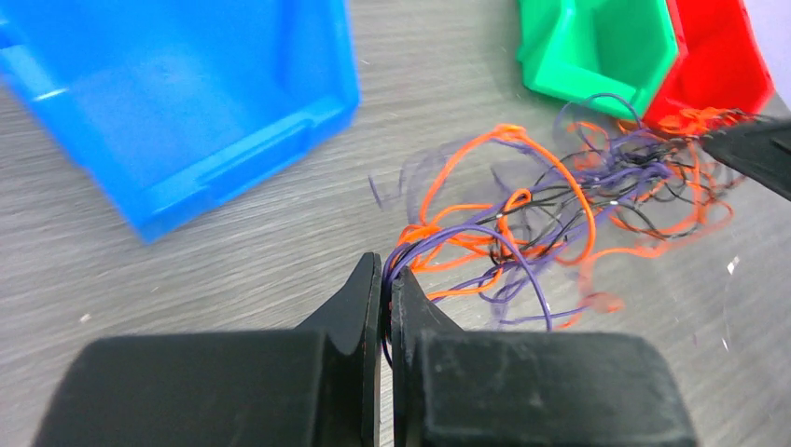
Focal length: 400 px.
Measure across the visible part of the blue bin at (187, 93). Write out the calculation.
Actual span ≈ 16.1 cm
Edges: (41, 121), (350, 121)
Span in the image = 350 - 41 = 309 px
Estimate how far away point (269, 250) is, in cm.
26.6
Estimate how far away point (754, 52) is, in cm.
40.8
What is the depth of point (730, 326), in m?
0.367
